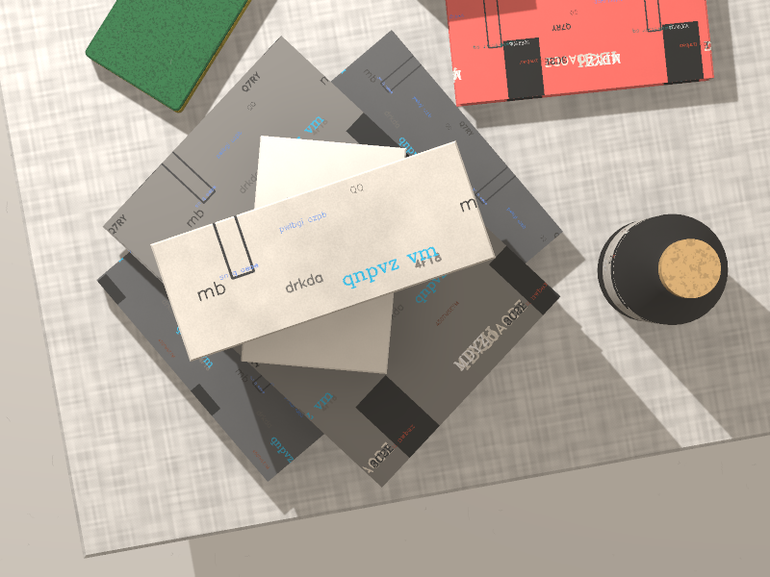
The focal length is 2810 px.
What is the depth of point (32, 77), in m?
1.650
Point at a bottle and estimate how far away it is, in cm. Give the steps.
Position in the image: (663, 269)
Edge pixels: (662, 214), (662, 323)
Apparent size = 323 - 214 = 109 px
True size ~ 5.8 cm
Distance = focal length * true size / apparent size = 2810 * 5.8 / 109 = 149.5 cm
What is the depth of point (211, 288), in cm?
134.4
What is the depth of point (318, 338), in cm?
156.0
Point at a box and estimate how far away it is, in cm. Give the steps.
Position in the image: (322, 251)
Edge pixels: (171, 302), (474, 199)
Apparent size = sqrt((474 - 171)**2 + (302 - 199)**2) = 320 px
True size ~ 15.3 cm
Distance = focal length * true size / apparent size = 2810 * 15.3 / 320 = 134.4 cm
